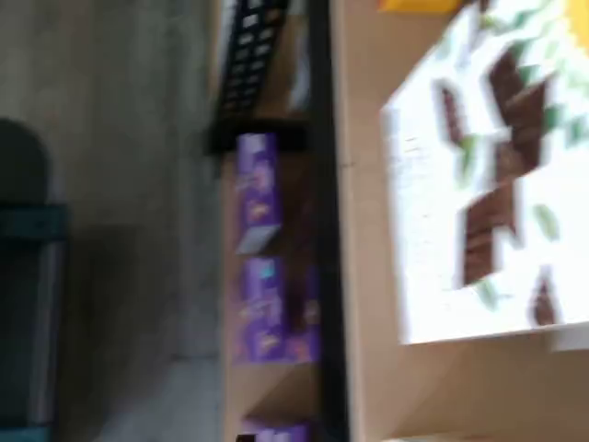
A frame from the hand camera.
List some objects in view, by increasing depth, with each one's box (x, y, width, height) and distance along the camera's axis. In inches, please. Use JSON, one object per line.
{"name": "white printed box", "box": [382, 0, 207, 343], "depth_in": 9.1}
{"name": "black plastic basket", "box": [216, 0, 74, 120], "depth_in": 26.9}
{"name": "purple box", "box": [237, 258, 49, 105], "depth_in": 29.3}
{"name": "purple box", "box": [237, 134, 45, 120], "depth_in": 31.0}
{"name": "purple box", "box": [286, 266, 34, 98], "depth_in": 33.1}

